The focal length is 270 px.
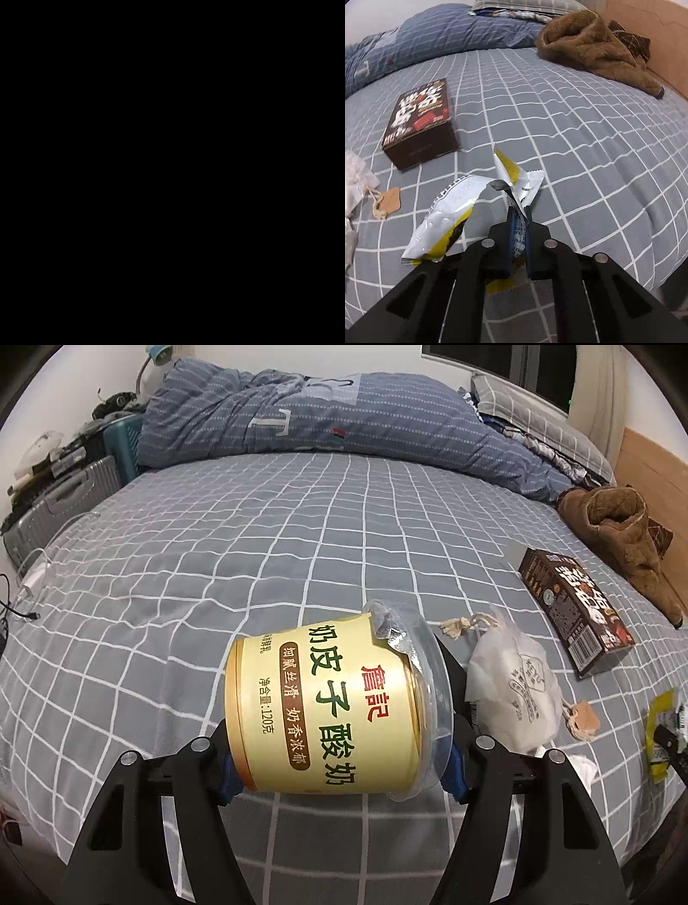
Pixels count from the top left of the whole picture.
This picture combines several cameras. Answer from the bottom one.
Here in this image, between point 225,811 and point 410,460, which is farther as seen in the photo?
point 410,460

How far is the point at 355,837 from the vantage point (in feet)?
0.345

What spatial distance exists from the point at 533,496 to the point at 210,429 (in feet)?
3.330

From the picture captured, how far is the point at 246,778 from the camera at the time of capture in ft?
0.235

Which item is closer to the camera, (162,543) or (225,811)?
(225,811)

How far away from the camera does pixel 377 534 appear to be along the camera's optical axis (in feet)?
1.008

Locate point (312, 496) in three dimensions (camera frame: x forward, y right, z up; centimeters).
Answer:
(39.3, -4.7, 21.5)

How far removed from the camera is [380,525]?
328 mm

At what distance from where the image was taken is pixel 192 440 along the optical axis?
0.551 meters

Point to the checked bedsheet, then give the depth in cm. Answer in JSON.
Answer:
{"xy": [258, 539], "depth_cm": 28.0}

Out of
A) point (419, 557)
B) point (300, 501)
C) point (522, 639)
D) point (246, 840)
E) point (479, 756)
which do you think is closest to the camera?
point (479, 756)

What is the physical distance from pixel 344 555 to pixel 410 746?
0.226 meters

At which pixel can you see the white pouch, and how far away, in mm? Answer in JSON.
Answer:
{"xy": [512, 689], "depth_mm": 123}

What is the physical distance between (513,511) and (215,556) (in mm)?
621

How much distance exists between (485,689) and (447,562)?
0.182m

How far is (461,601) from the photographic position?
9.03 inches

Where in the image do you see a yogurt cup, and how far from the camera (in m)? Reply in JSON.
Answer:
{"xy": [332, 711], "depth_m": 0.069}

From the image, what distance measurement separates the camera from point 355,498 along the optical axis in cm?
39.2

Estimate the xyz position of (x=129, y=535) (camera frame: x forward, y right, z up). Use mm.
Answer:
(304, -341, 150)

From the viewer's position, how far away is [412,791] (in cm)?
7.4
